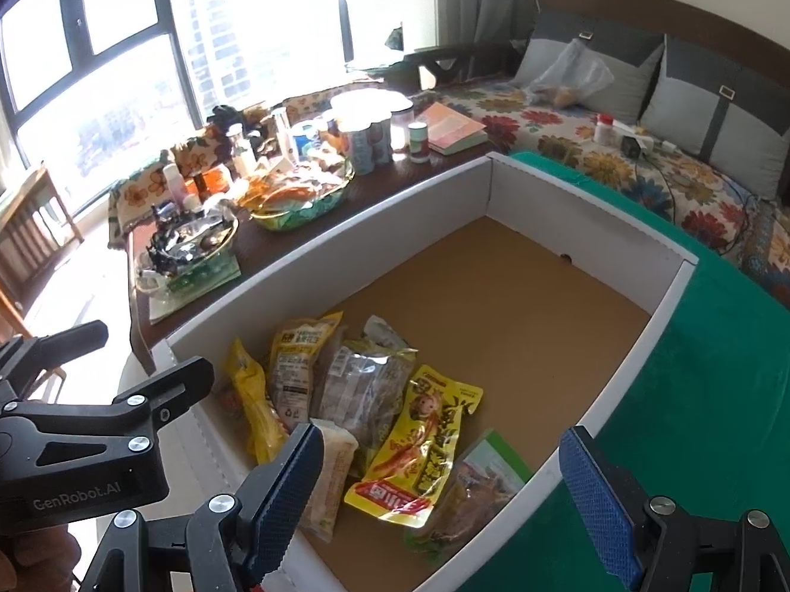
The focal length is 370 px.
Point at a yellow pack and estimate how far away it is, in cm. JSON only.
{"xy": [404, 481], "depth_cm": 25.9}
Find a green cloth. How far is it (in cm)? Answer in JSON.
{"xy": [738, 416], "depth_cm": 31.4}
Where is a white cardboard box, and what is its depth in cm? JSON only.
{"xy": [606, 242], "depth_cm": 40.4}
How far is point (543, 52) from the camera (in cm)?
110.1
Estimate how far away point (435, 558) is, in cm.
25.7
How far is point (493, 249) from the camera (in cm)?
48.2
